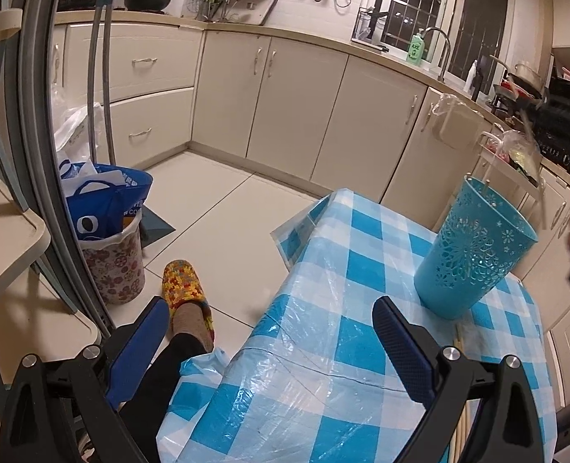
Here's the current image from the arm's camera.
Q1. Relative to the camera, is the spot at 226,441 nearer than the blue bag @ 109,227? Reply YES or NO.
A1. YES

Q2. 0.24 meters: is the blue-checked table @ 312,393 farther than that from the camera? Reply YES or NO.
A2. NO

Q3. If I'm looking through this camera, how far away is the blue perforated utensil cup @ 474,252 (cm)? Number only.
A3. 22.7

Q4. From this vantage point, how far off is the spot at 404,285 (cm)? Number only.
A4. 31.6

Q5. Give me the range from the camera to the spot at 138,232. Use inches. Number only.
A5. 22.2

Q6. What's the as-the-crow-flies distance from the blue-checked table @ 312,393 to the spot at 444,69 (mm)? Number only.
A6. 1707

